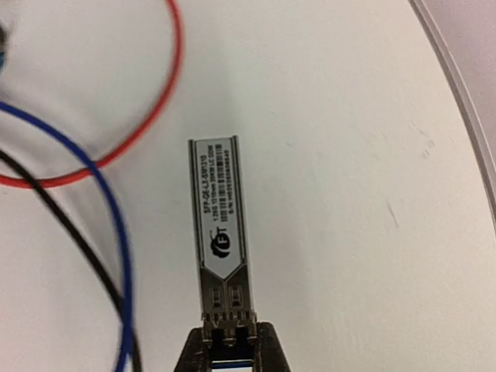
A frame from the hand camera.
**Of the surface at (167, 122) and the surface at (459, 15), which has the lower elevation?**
surface at (167, 122)

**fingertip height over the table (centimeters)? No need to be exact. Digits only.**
10

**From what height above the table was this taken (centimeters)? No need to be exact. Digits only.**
21

